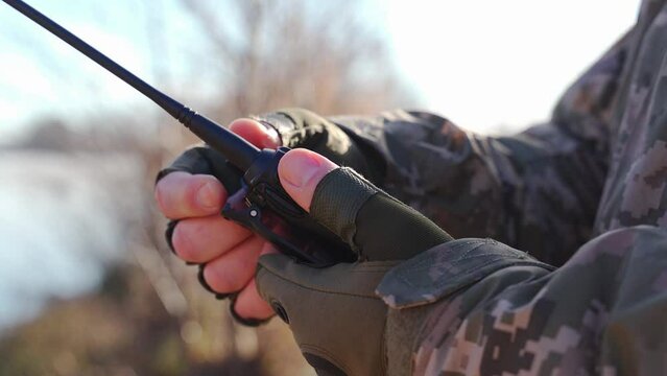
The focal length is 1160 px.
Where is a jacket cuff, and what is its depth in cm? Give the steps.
Position in the image: (447, 272)
Opposite edges: (376, 292), (553, 267)
Size in pixels = sqrt((553 - 376)^2 + (292 - 267)^2) = 179 px
True size ≈ 8.0 cm
Depth = focal length * true size / size in pixels = 1160 * 8.0 / 179 = 51.8 cm
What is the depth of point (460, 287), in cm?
50.4
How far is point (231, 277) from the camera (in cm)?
67.3
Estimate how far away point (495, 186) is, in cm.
76.9
